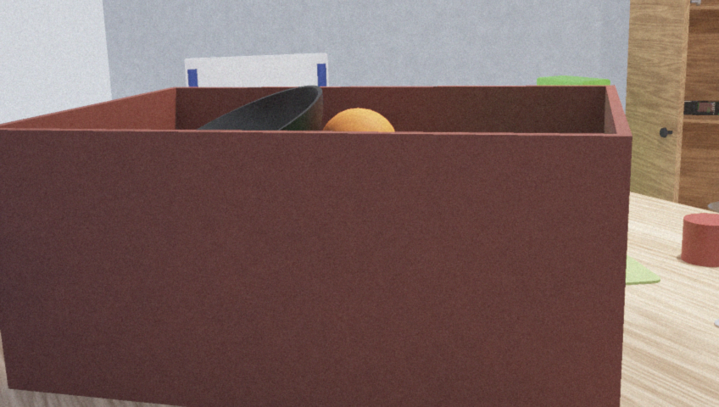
**How far is the spot at pixel (427, 309) located from the spot at pixel (634, 196)?
A. 13.4cm
B. 64.2cm
C. 140.6cm
D. 29.3cm**
B

**How far away does the spot at pixel (229, 190) sit from the point where this was shot?
A. 98.3cm
B. 22.7cm
C. 47.2cm
D. 204.9cm**
C

**What's the distance to the spot at pixel (66, 304) from the camera position?
A. 51.8cm
B. 30.8cm**
A

**Estimate the distance from the camera to the spot at pixel (634, 196).
A. 201.1cm
B. 102.2cm**
B

**Less than 20cm from the camera: is that where the spot at pixel (427, 309) is?
A. Yes
B. No**
B

**Kindly provide the distance between the spot at pixel (489, 267) and the spot at pixel (229, 190).
A. 4.7cm
B. 27.2cm
C. 15.1cm
D. 8.4cm**
C

**Depth estimate for the spot at pixel (269, 210), please.
A. 30.8cm
B. 46.9cm
C. 13.3cm
D. 20.3cm**
B

**the depth at the spot at pixel (297, 246)?
A. 22.1cm
B. 46.9cm**
B

